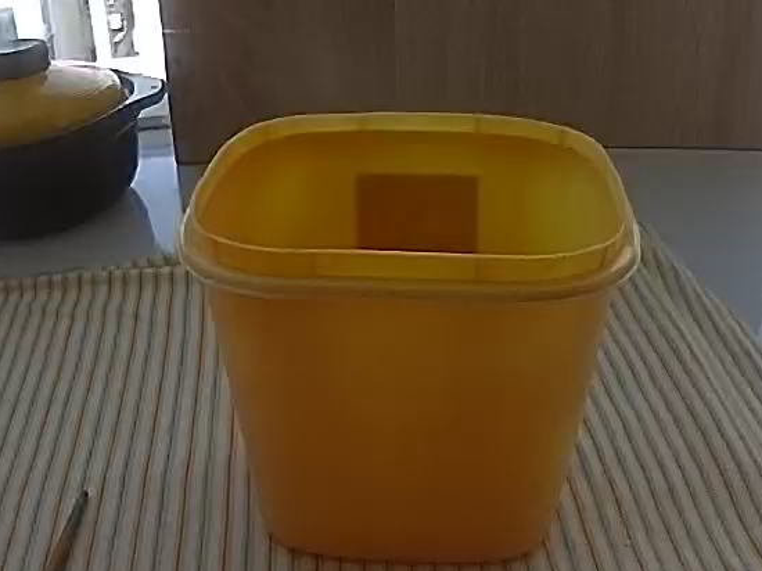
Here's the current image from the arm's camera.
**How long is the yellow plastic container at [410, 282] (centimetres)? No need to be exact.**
Around 17cm, longest side.

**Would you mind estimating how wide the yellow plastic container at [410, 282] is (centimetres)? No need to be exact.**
Just about 12cm.

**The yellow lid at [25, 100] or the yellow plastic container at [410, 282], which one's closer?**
The yellow plastic container is closest.

